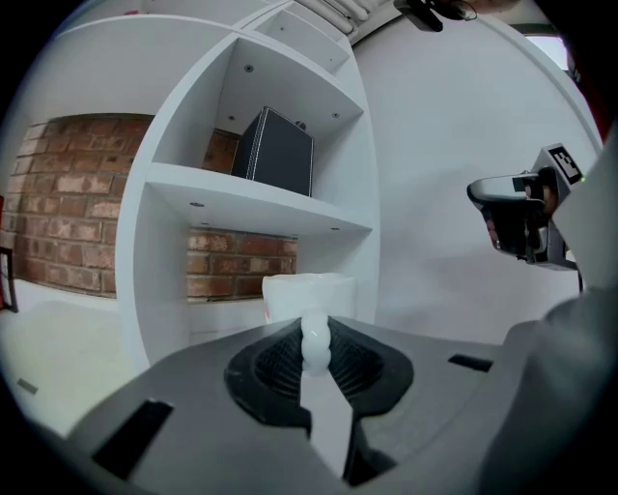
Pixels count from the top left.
Operator: Can you tell how far the black box at [278, 154] is from the camera (inches)?
Robot: 5.9
Operator: From the camera, how far is the brick back wall at [242, 262] (inches)?
Robot: 15.3
Operator: Of the white cup at [309, 293] and the point at [343, 333], is the latter farther from the camera? True or false?
Robot: false
Operator: What distance separates the point at [349, 164] from the camera (inches)?
Robot: 10.2
Operator: What is the depth value of the point at [346, 359] (inches)?
Robot: 3.0
